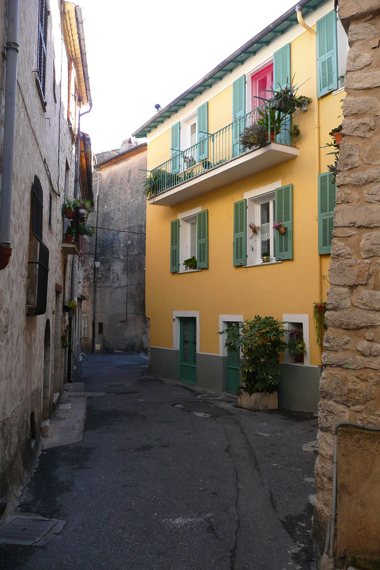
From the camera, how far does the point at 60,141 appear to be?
959 cm

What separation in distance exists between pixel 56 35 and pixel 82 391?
335 inches

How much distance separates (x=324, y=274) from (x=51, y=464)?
6.04 metres

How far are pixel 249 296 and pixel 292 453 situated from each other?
16.4ft

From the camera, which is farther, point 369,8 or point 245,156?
point 245,156

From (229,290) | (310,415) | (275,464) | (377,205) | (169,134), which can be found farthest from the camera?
(169,134)

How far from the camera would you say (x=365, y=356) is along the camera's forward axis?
3.18 meters

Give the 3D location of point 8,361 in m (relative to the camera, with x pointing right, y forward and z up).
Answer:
(-1.79, 4.34, -0.75)

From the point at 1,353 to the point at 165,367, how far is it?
10759mm

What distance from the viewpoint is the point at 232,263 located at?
11422mm

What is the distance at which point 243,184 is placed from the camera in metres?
11.2

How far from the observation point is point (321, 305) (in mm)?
8758

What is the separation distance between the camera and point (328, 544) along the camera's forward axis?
3.13 m

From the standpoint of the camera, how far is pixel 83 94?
45.9 ft

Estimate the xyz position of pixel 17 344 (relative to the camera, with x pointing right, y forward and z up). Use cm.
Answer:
(-190, 485, -65)

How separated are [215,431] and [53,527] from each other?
3.84 m

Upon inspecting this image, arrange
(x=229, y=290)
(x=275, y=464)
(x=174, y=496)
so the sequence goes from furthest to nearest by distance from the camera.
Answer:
(x=229, y=290) > (x=275, y=464) > (x=174, y=496)

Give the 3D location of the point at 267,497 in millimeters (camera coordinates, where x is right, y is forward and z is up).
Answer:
(834, 4711, -2267)

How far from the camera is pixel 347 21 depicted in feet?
11.6

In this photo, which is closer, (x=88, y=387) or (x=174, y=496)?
(x=174, y=496)

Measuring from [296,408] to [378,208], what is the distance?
22.2 ft

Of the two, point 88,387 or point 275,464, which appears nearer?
point 275,464

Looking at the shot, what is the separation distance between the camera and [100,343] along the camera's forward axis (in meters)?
27.3
